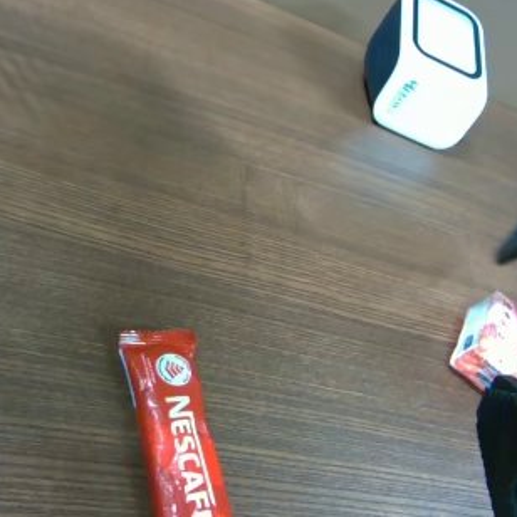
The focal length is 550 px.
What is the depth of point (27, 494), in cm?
18.0
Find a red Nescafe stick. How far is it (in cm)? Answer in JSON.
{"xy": [188, 480], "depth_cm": 19.0}
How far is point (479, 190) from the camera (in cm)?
46.8
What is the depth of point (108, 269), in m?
0.255
